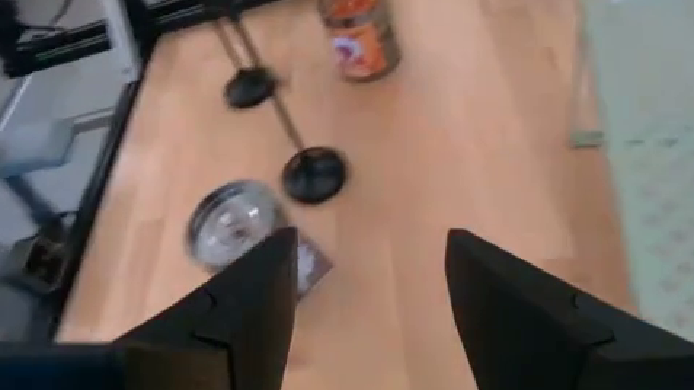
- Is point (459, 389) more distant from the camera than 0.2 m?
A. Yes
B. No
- A
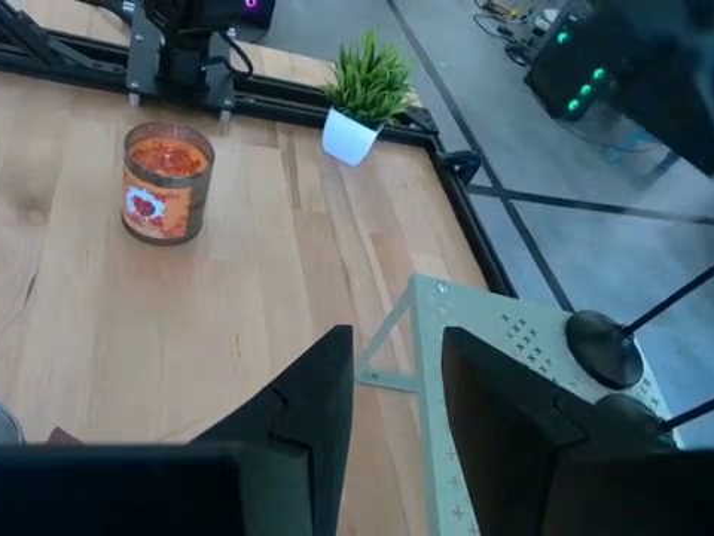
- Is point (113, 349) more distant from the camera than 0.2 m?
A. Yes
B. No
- A
